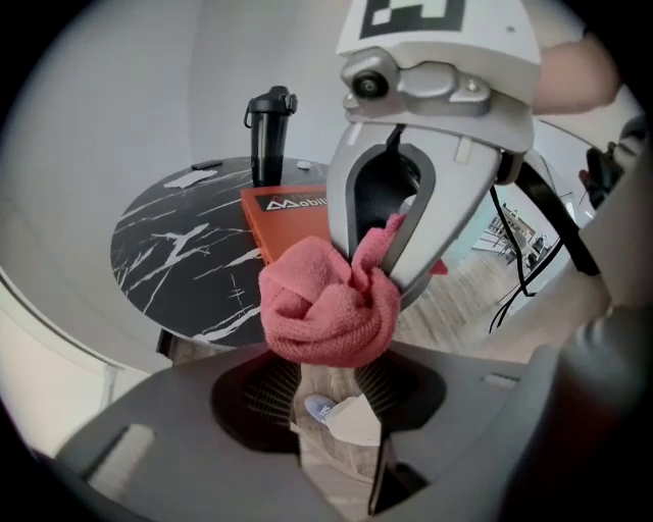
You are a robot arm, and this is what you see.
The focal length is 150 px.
Compute the depth of the spot at (280, 265) in camera coordinates. Use centimeters. Leave out the unit. 9.5
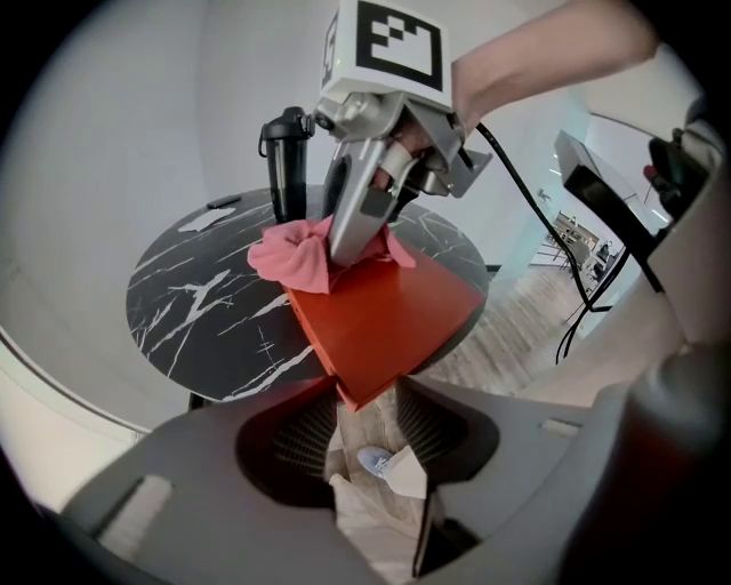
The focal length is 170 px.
Compute the depth of the spot at (311, 345) in camera coordinates. Use centimeters. Leave out the unit. 13.7
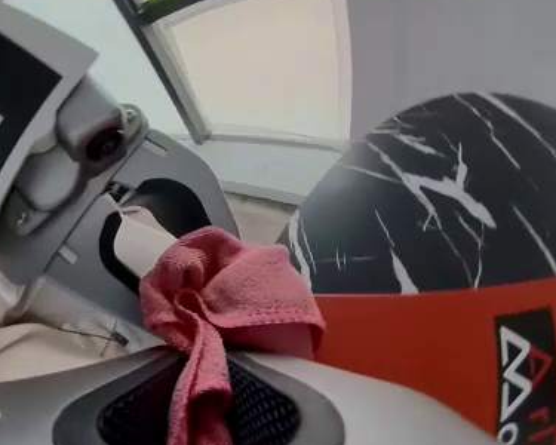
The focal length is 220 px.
Compute the depth of the pink cloth at pixel (215, 304) in camera coordinates. Use centimeters. Leave out the unit. 10.1
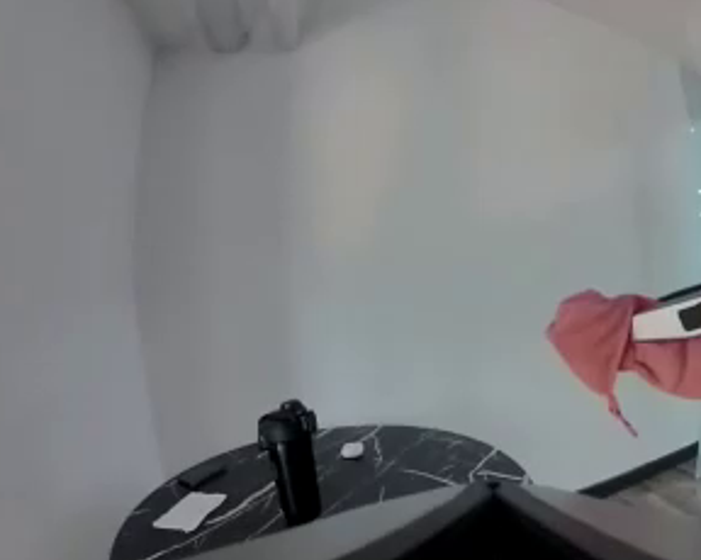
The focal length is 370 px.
Compute the depth of the spot at (427, 402) in camera coordinates. Use centimeters. Leave out the unit. 126.2
